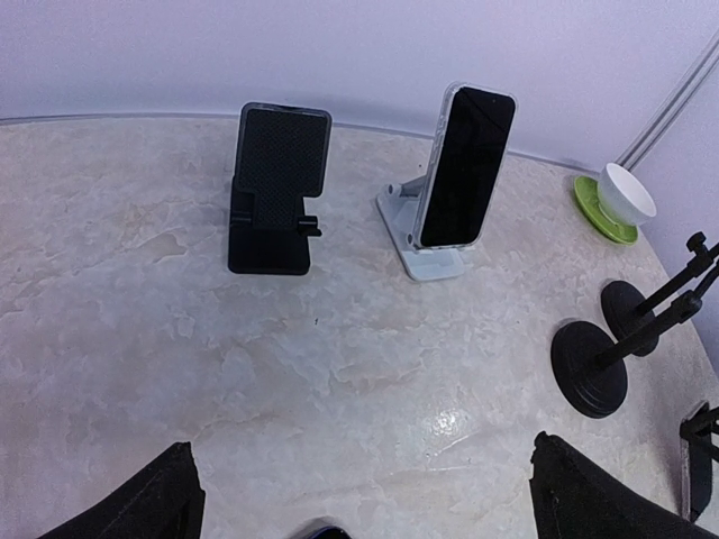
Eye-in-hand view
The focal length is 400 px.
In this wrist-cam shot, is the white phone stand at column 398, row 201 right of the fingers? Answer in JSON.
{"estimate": true}
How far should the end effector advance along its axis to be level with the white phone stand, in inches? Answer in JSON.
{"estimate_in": 13.4}
